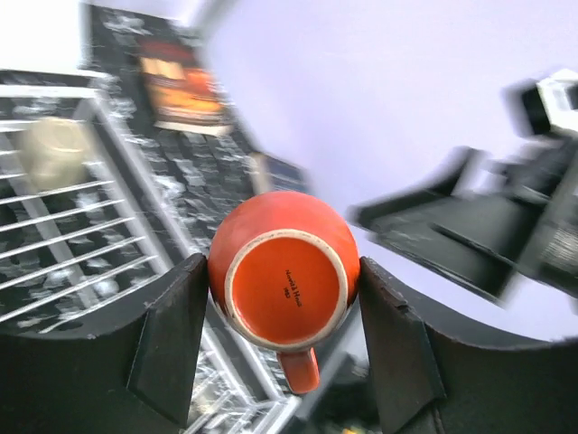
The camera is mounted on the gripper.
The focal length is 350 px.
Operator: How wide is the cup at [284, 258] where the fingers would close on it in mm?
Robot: About 52 mm
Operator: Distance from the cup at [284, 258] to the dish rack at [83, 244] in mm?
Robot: About 388 mm
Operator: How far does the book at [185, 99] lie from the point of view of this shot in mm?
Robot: About 634 mm
